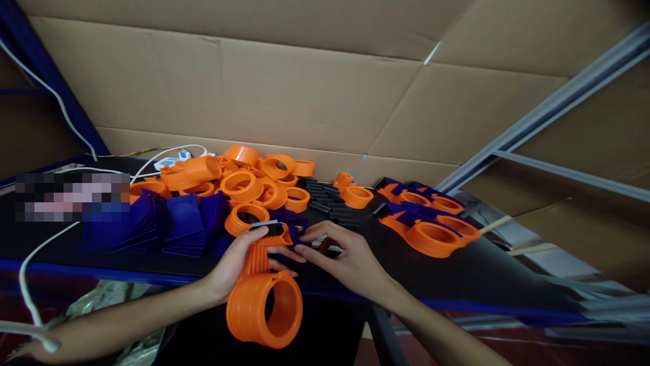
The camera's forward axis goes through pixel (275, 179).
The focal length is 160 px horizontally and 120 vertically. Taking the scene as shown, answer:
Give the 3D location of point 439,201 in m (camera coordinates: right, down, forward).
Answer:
(0.456, 0.080, 0.452)

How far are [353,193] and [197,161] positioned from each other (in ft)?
1.322

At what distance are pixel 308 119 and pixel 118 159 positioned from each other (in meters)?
0.582

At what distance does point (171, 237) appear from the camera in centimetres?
27.2

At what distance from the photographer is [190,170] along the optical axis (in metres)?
0.339

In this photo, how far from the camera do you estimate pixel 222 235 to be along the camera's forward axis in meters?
0.307

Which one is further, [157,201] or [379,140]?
[379,140]

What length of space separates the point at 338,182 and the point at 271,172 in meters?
0.230

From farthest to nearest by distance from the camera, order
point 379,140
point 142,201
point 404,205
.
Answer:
point 379,140, point 404,205, point 142,201

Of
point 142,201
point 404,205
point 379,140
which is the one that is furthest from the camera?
point 379,140

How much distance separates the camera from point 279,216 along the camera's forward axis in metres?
0.358

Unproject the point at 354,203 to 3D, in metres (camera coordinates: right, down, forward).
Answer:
(0.211, 0.087, 0.436)

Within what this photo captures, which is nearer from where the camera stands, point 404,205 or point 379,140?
point 404,205

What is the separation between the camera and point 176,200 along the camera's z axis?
338 mm

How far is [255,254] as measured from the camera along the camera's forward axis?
0.237m

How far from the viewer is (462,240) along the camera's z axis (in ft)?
1.037

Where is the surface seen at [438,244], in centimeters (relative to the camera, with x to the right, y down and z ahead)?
(30.3, 15.9, 30.1)

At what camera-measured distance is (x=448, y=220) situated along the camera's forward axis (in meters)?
0.376

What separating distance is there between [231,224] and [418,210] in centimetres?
43.2

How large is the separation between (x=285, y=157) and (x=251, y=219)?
22.0 centimetres

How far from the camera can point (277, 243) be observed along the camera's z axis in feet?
0.744

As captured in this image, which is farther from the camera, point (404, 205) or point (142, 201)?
point (404, 205)

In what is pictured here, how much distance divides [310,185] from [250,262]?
32.4cm
